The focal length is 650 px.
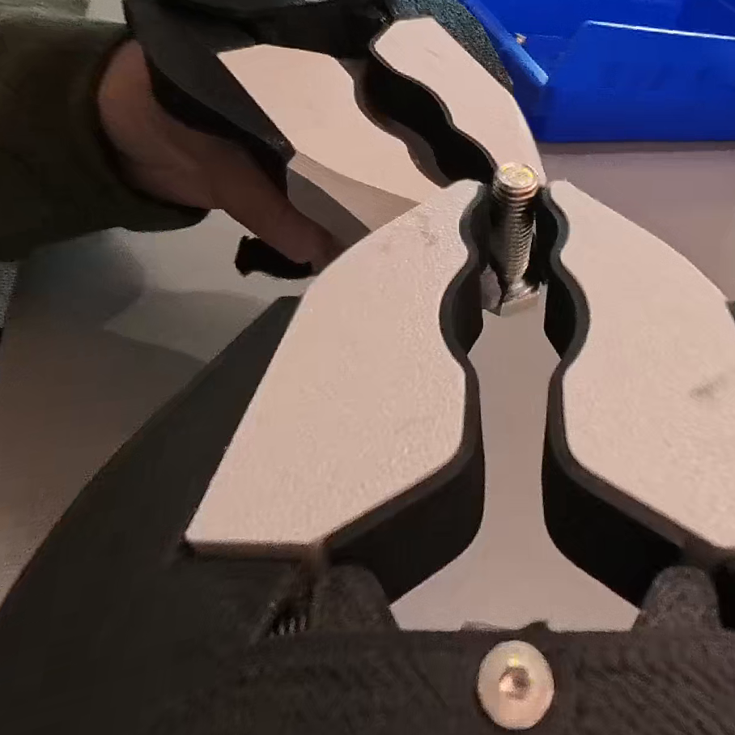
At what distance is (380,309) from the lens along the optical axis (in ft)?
0.312

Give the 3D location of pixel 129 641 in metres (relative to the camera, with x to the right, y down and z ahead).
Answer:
(-0.018, 0.022, 0.068)

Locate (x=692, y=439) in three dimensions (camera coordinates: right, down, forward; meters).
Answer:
(0.038, 0.008, 0.071)

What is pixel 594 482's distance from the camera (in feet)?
0.229

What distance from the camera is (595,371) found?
0.263 ft

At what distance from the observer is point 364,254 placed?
4.16 inches

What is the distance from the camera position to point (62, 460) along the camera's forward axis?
0.887 ft

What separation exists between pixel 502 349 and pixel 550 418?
252 mm

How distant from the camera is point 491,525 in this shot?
269mm

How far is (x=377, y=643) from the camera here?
59 mm

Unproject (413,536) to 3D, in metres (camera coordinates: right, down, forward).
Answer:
(0.006, 0.017, 0.075)

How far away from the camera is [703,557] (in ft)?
0.205

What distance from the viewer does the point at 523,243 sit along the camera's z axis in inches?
5.19
